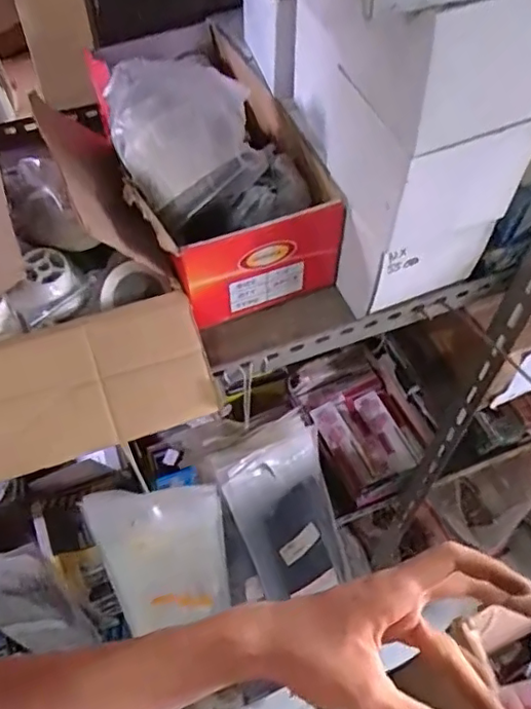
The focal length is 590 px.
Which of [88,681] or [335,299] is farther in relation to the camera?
[335,299]

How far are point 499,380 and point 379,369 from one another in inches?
14.86

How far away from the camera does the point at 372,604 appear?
327 millimetres

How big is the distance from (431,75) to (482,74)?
0.118 ft

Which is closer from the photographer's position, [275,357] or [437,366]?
[275,357]

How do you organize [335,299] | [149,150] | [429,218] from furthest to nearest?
1. [335,299]
2. [149,150]
3. [429,218]

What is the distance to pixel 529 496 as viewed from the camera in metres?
1.245

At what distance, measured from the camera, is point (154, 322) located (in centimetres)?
49.3

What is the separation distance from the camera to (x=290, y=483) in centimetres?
56.5

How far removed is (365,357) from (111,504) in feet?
2.396

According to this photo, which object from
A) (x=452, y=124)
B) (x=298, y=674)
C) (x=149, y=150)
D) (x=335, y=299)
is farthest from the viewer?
(x=335, y=299)

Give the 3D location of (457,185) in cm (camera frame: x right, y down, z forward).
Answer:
(14.0, -12.3, 42.8)

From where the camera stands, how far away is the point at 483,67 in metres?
0.341

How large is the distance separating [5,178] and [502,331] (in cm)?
53.0

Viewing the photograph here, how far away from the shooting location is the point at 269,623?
0.337 m

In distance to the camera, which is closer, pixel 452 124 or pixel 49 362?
pixel 452 124

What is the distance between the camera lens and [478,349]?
2.460 ft

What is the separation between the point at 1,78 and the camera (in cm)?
97.5

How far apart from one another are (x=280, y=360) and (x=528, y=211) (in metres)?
0.247

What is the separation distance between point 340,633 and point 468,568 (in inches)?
3.08

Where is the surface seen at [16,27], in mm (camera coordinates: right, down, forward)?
(-643, -848, 1499)

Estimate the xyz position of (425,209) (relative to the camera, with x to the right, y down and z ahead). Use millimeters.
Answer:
(119, -108, 438)

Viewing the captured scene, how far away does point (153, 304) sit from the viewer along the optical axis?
1.627 ft
